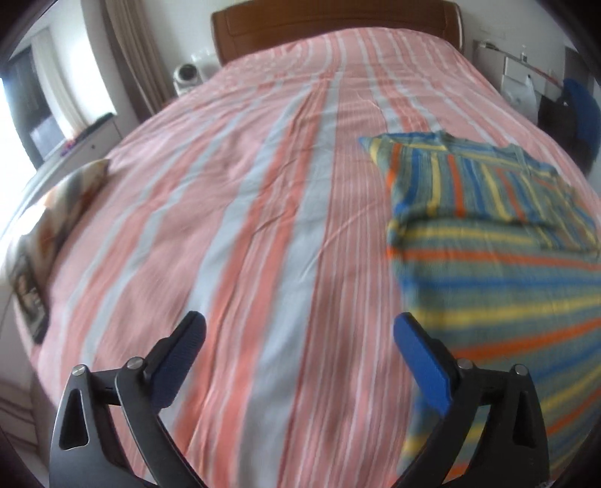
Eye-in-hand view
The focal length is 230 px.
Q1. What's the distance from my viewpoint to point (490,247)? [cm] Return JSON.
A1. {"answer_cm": 17}

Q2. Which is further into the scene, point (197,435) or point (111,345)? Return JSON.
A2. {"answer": "point (111,345)"}

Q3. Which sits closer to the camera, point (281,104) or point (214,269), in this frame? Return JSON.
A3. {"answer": "point (214,269)"}

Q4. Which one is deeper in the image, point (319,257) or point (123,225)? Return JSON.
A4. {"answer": "point (123,225)"}

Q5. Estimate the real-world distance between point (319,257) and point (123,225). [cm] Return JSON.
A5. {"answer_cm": 28}

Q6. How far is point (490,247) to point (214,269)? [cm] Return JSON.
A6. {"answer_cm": 26}

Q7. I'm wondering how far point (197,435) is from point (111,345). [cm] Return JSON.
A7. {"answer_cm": 13}

